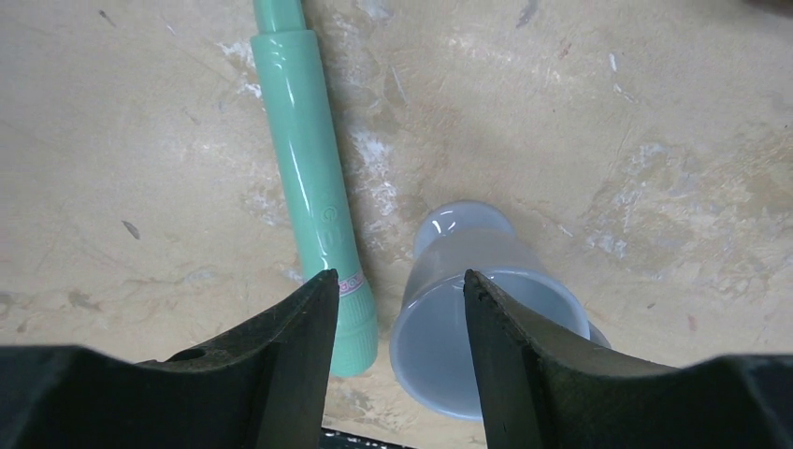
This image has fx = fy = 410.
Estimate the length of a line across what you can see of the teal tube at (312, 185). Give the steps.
Actual size ≈ 3.2 cm
Endpoints: (284, 192), (342, 179)
Apparent size = √((342 - 284)² + (192 - 179)²) = 59 px
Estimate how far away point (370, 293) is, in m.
0.26
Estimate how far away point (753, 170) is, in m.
0.24
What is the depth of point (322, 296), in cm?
11.7
